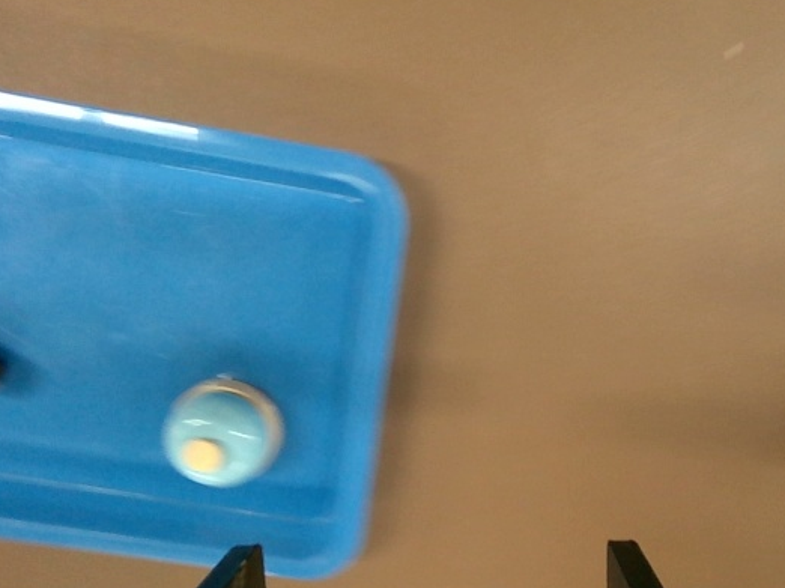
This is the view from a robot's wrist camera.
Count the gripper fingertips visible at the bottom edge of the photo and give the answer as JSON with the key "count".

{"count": 2}

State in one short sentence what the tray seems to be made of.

The tray seems to be made of smooth, glossy plastic.

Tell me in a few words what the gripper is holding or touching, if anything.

nothing

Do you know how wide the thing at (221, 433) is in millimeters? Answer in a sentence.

The physical width of the thing at (221, 433) comes out to 65 mm.

